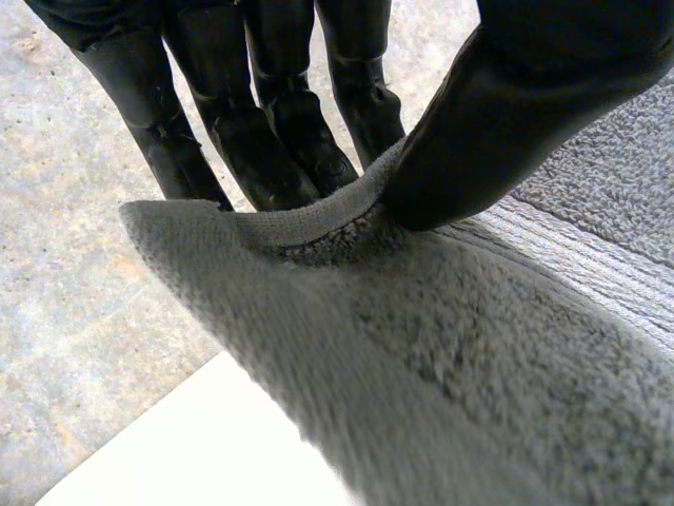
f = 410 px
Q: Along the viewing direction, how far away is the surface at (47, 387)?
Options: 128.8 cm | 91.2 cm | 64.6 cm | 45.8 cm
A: 45.8 cm
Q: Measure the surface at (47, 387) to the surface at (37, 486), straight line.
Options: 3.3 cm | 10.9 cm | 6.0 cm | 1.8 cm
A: 10.9 cm
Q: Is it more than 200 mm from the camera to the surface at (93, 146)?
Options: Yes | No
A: Yes
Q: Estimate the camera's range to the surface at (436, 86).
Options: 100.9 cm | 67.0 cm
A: 67.0 cm
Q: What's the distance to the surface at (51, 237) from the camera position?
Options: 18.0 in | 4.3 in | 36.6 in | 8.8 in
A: 18.0 in
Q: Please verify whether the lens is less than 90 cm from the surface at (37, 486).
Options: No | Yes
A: Yes
